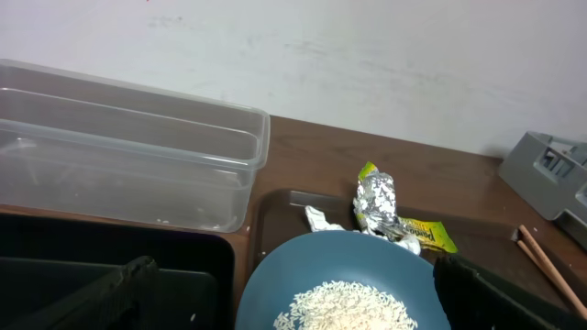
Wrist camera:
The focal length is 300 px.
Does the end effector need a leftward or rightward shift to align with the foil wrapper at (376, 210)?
right
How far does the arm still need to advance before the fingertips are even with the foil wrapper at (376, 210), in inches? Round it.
approximately 9 inches
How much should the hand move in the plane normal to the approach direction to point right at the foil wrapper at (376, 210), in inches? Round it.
right 4 inches, down 5 inches
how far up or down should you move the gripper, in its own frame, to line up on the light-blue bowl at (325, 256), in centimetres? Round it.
down 13 centimetres
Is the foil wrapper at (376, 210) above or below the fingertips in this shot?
above
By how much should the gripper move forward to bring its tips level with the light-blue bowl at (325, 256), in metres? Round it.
approximately 0.15 metres
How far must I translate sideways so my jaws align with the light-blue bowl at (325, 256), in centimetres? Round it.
right 3 centimetres
